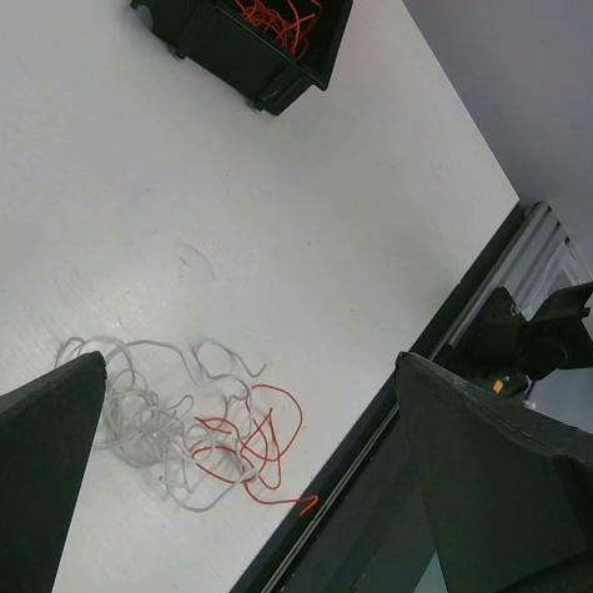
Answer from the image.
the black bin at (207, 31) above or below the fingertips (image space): above
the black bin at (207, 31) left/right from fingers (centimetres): 4.0 left
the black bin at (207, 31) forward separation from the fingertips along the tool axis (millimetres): 373
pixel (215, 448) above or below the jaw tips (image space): below
